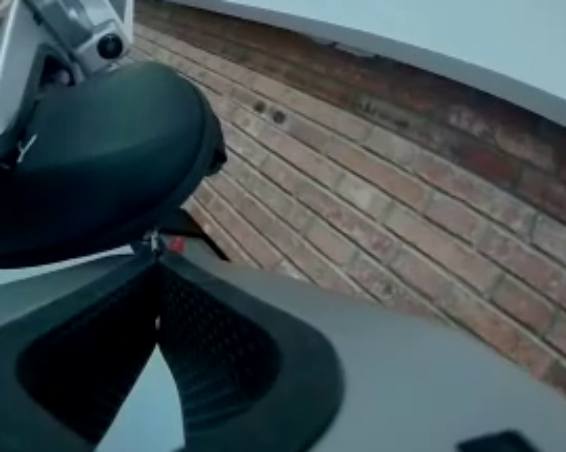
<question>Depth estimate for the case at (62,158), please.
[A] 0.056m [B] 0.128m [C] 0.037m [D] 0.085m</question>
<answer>D</answer>
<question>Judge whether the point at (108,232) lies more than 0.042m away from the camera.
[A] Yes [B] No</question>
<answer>A</answer>
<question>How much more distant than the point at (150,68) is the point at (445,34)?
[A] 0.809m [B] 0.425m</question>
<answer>B</answer>
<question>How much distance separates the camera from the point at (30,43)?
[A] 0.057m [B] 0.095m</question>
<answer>B</answer>
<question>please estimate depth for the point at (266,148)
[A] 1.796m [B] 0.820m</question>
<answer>B</answer>
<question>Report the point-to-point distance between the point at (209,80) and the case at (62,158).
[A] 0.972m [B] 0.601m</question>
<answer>A</answer>
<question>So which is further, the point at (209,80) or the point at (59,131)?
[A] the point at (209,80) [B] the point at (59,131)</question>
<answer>A</answer>
